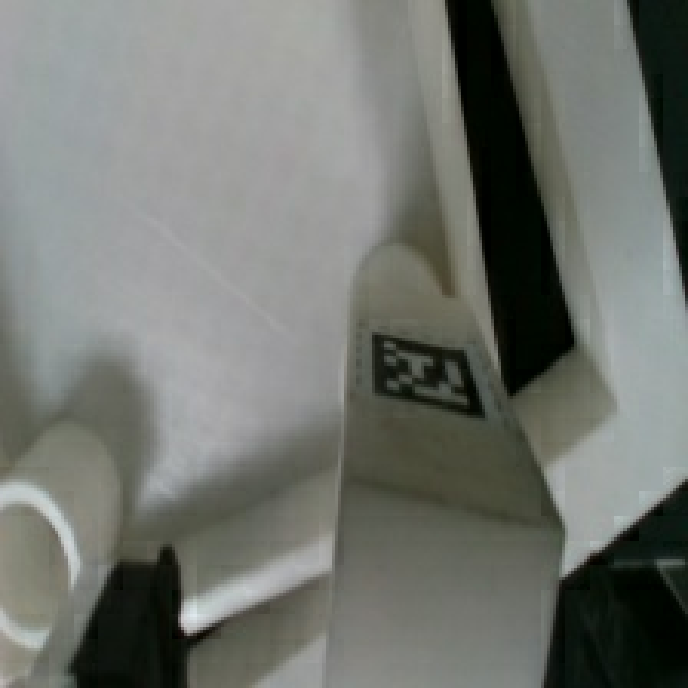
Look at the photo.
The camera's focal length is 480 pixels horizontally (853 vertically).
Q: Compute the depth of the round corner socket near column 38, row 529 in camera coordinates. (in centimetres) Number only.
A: 15.9
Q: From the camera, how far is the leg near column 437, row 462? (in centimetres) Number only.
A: 7.5
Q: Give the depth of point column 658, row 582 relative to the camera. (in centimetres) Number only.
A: 7.7
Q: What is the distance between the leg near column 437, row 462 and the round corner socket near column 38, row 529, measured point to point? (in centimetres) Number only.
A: 14.5
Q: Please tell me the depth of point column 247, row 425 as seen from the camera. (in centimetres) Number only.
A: 15.9
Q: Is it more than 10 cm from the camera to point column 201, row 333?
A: Yes.
